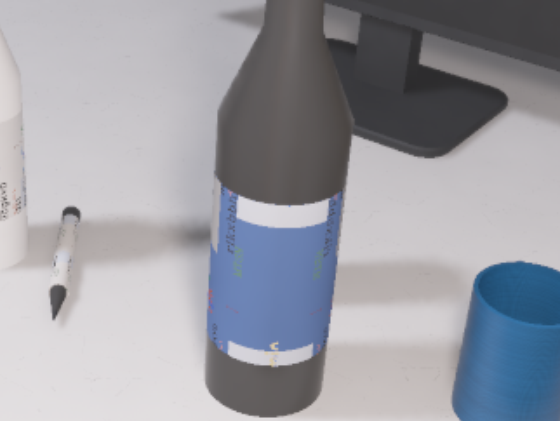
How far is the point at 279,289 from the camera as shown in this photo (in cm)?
66.4

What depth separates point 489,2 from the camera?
1.019m

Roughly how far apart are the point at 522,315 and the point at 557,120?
0.418 metres

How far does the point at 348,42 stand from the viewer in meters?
1.220

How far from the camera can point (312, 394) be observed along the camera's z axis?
0.721 m

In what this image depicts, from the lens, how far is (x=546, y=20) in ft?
3.268

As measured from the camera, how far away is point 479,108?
1.101 meters

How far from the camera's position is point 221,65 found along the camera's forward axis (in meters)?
1.171

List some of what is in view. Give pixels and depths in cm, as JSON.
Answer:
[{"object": "bottle", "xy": [279, 188], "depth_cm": 63.1}, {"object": "marker", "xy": [63, 258], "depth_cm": 82.2}]

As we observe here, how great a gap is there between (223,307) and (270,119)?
0.420ft

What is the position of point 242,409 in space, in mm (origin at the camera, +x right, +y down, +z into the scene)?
(-23, 122, 711)

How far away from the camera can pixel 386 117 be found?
3.511ft

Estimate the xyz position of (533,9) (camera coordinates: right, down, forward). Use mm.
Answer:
(214, -170, 999)
